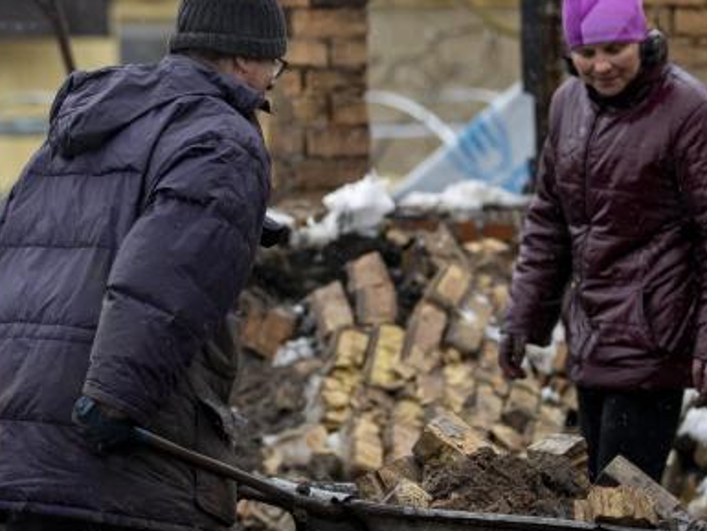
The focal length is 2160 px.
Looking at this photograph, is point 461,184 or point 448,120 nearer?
point 461,184

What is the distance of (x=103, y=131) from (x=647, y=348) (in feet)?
6.04

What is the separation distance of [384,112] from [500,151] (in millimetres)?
14511

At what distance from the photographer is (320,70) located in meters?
8.45

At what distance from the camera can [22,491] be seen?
14.4 feet

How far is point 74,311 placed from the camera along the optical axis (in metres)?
4.41

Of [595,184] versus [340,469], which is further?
[340,469]

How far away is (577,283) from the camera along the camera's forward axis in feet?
19.6

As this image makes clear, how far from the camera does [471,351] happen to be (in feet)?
25.8

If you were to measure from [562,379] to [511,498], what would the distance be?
10.0 ft

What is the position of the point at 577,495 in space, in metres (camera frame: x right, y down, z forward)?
(0.51, 0.52, 4.88)

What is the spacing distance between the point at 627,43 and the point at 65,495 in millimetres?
2164

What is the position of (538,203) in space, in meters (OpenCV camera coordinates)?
(0.53, -0.18, 6.15)

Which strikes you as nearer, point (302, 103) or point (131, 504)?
point (131, 504)

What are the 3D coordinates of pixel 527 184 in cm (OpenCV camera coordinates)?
(73, -34, 905)

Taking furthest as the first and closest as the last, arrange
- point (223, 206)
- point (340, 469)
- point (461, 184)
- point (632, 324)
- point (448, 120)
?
point (448, 120)
point (461, 184)
point (340, 469)
point (632, 324)
point (223, 206)

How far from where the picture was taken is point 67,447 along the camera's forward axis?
14.3 ft

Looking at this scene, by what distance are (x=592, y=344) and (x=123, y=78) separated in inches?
70.2

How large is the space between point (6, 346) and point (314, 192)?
413cm

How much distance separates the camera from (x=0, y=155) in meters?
19.9

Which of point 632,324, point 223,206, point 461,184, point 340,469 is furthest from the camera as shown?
point 461,184

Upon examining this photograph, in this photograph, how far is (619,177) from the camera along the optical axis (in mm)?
5790

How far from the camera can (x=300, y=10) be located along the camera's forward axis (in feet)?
27.6
